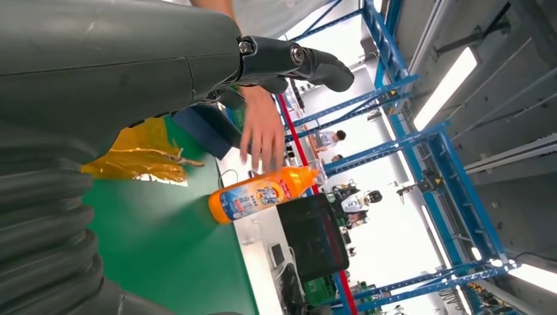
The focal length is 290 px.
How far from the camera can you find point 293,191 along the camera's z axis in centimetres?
73.0

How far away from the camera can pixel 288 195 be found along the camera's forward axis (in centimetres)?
73.4

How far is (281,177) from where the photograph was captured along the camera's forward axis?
0.722 m
